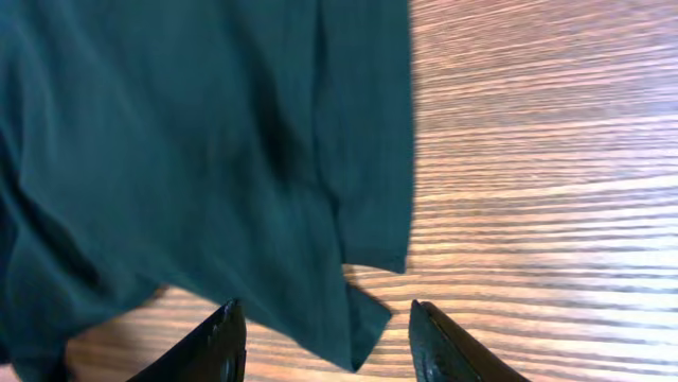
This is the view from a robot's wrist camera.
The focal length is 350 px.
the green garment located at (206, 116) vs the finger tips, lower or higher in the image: higher
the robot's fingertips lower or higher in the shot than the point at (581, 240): lower
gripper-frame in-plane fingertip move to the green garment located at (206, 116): left 7.7 cm; up 2.7 cm
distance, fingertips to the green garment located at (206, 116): 15.3 cm
